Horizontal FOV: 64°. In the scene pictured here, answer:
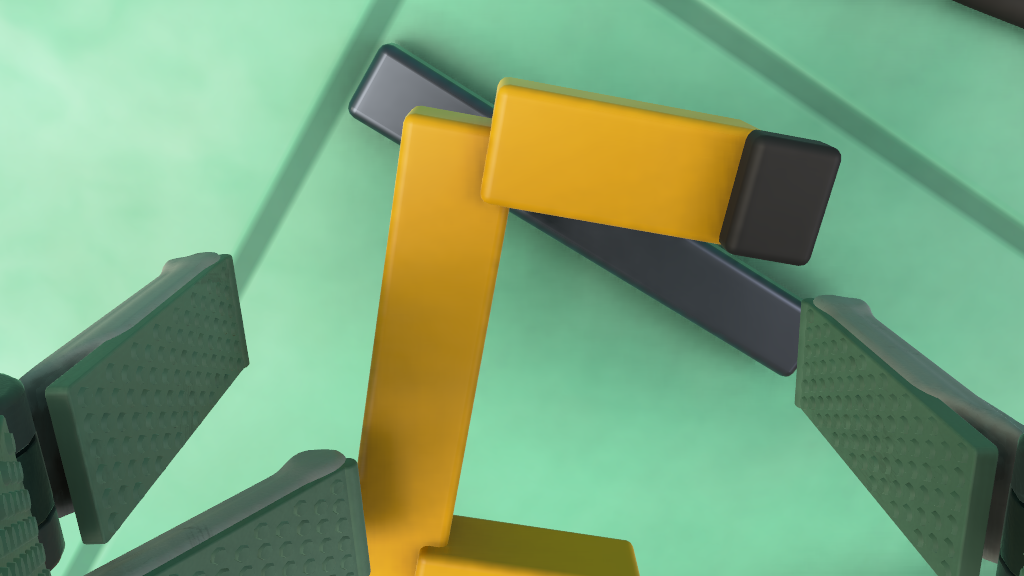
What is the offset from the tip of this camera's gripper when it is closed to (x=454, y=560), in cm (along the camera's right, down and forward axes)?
(-1.6, 3.7, 0.2)

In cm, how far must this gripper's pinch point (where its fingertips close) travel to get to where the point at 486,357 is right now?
8.0

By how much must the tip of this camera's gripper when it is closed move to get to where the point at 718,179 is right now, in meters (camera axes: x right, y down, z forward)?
(0.034, -0.042, -0.026)

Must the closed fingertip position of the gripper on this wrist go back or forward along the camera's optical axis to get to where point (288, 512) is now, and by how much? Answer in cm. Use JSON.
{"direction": "back", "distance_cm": 2.8}

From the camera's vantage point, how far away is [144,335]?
13.7 centimetres

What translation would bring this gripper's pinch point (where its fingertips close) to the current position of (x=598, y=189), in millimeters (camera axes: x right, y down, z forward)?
(13, -40, -26)

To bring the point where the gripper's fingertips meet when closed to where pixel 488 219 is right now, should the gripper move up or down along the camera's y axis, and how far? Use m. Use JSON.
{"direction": "up", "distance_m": 0.035}

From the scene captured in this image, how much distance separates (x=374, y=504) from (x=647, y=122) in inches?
3.83

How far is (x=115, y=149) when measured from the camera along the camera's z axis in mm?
232

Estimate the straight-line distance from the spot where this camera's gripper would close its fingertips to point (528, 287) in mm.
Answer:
76

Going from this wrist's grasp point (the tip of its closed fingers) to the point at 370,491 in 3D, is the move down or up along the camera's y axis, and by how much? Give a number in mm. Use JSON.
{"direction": "down", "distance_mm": 21}

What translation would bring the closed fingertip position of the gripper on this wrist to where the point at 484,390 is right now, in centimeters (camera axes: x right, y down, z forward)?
(-1.2, 1.0, 8.3)

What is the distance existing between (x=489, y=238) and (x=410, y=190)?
0.057ft

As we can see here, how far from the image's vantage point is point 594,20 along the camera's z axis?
223mm

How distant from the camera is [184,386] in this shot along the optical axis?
0.152 metres

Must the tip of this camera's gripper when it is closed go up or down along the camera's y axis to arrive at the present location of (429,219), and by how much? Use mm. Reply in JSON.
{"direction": "up", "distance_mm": 35}

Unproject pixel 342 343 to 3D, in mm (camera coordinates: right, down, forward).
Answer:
(-52, 17, 252)

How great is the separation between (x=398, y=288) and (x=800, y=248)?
7.5 centimetres

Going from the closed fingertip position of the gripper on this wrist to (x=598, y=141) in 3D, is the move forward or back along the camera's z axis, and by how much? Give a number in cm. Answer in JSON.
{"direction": "back", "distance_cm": 2.9}

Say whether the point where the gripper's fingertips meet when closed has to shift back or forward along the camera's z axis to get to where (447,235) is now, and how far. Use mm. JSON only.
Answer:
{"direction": "back", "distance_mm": 19}
